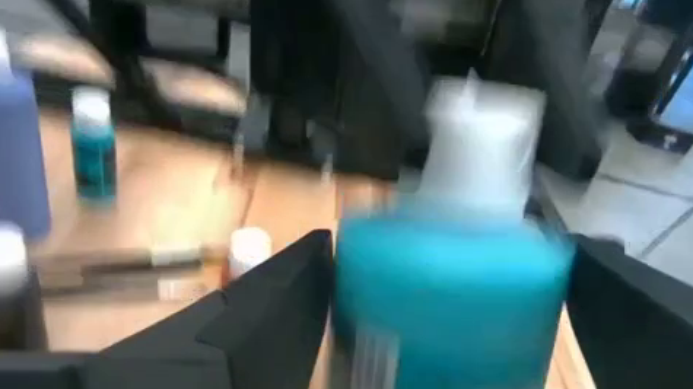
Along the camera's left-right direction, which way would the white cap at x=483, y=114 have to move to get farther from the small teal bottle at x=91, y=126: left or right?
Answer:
Right.
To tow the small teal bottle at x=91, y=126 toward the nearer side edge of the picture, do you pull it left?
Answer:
Yes.
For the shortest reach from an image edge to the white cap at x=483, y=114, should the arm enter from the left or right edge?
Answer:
Right.
